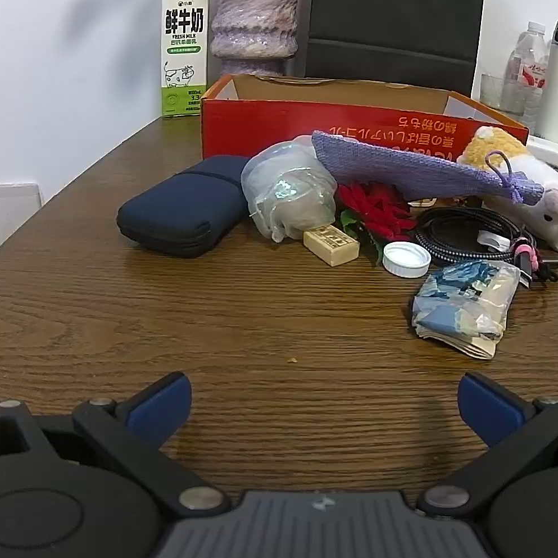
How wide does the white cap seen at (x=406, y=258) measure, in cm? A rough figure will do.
Best guess: 3 cm.
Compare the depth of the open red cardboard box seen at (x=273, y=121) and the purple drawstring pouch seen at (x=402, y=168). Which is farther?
The open red cardboard box is further.
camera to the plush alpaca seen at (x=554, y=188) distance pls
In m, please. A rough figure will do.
Roughly 0.27 m.
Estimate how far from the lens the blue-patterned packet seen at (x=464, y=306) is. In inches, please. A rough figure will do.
8 in, roughly.
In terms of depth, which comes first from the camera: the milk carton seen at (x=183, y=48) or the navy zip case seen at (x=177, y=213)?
That's the navy zip case.
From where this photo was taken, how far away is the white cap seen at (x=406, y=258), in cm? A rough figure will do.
25 cm from the camera.
